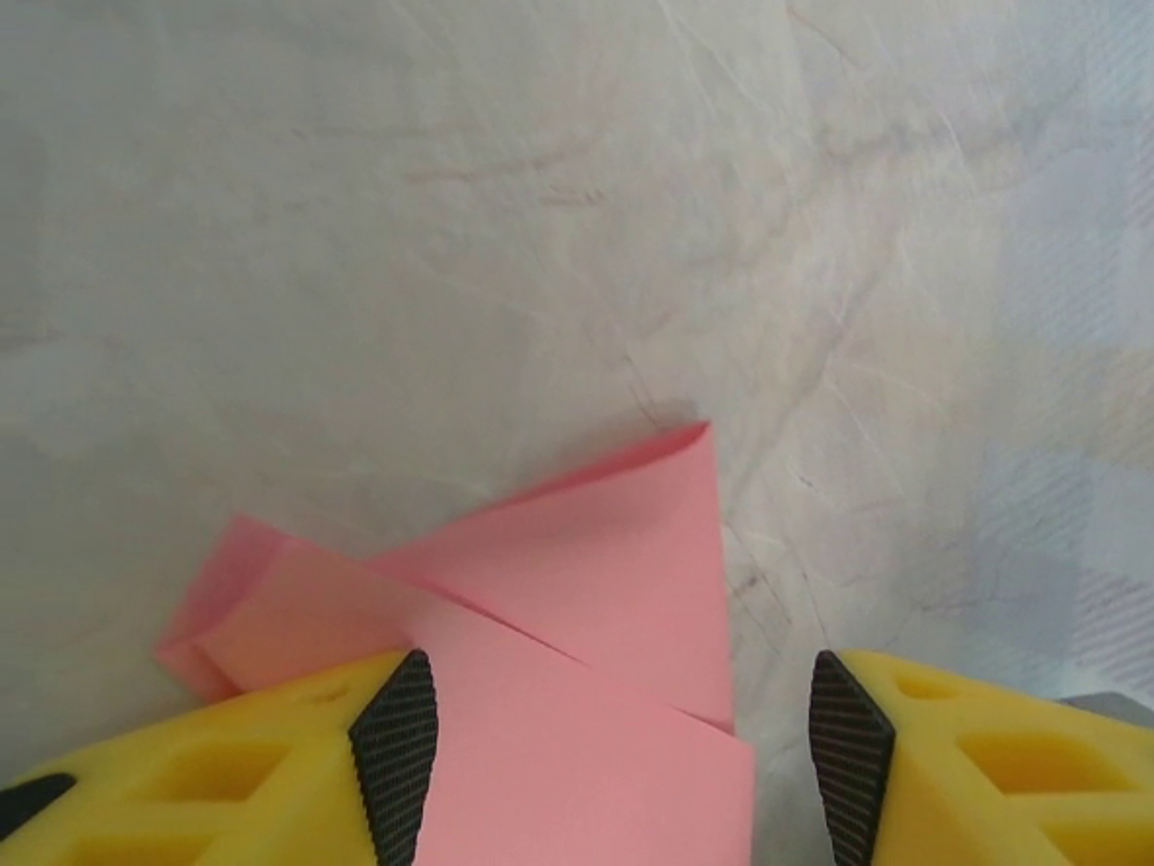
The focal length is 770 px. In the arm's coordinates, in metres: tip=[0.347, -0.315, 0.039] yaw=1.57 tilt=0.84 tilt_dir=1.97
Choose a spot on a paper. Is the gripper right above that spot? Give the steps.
Paper: pixel (570, 763)
Spot straight below the gripper: (515, 637)
Error right in the image ≈ 0.010 m
Error up in the image ≈ -0.025 m
Image right, in the arm's axes = (cos(yaw), sin(yaw)) = (cos(1.57), sin(1.57)) = (0.001, 1.000)
Image up, in the arm's axes = (-sin(yaw), cos(yaw)) = (-1.000, 0.001)
Move = error right × image right + error up × image up = 0.010 × (0.001, 1.000) + (-0.025) × (-1.000, 0.001) = (0.025, 0.010) m
Target = tip + move = (0.347, -0.315) + (0.025, 0.010) = (0.372, -0.305) m
Length of the move = √(0.025² + 0.010²) = 0.027 m
Lined up (within 0.02 m)? 0.027 ≥ 0.02, so no
